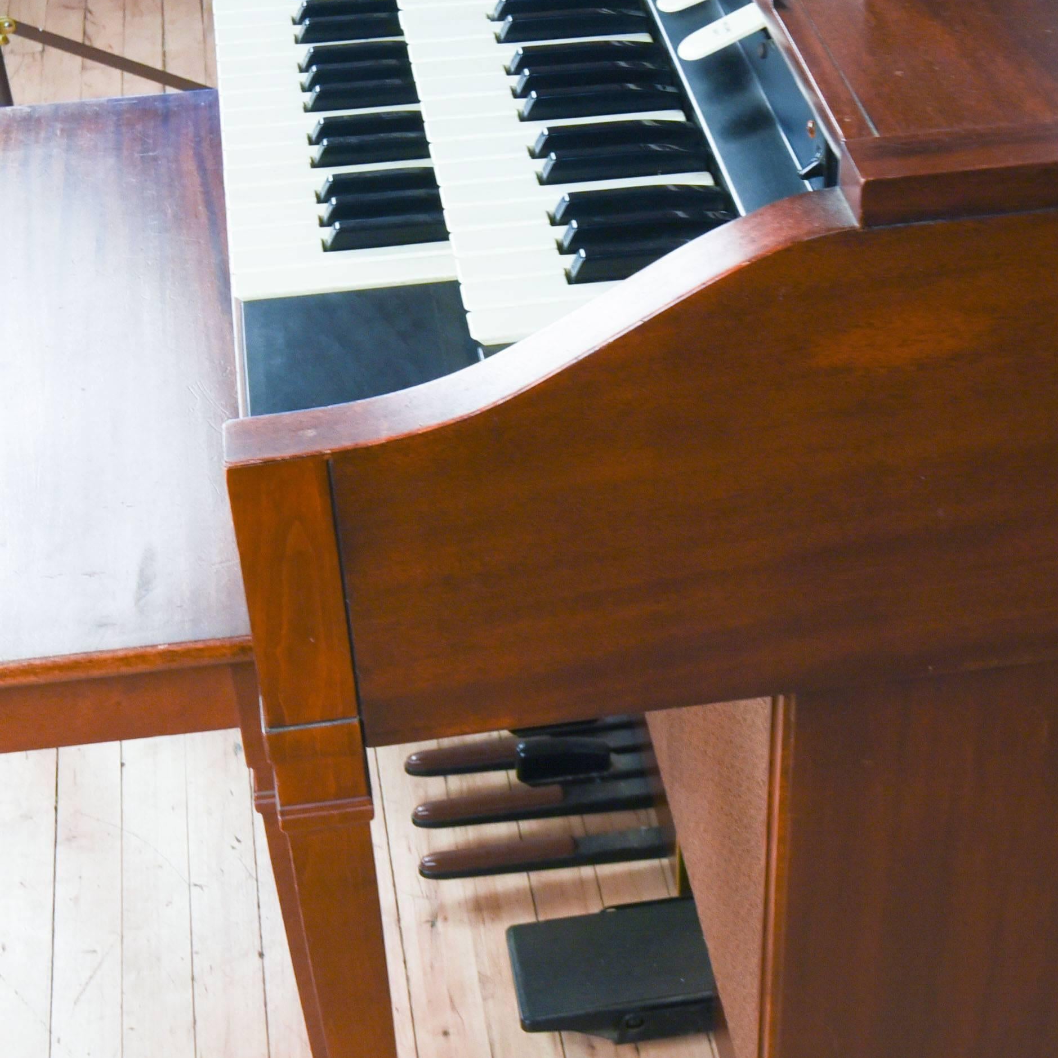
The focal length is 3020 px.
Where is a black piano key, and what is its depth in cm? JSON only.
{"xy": [639, 202], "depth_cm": 154.5}
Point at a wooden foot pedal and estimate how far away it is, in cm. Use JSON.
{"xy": [550, 853], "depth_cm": 228.6}
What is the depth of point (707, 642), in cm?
146.3
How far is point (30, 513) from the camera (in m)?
1.59
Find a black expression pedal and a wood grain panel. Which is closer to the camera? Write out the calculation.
Black expression pedal: pixel (615, 972), depth: about 215.7 cm
Wood grain panel: pixel (952, 443), depth: about 142.7 cm
Compare the depths: 142.7 < 215.7
Closer: wood grain panel
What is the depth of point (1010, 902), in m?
1.67
